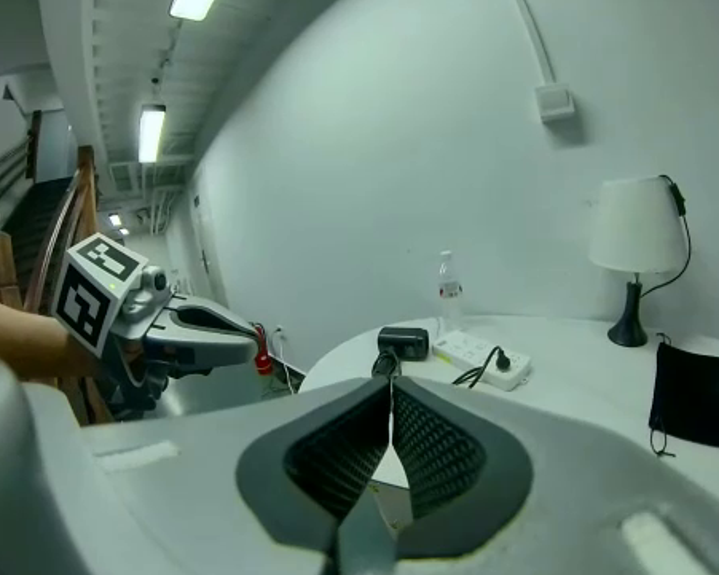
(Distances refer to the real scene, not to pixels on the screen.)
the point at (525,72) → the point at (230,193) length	81 inches.
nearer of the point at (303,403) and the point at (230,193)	The point at (303,403).
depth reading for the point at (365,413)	3 inches.
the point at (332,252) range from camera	43 inches.
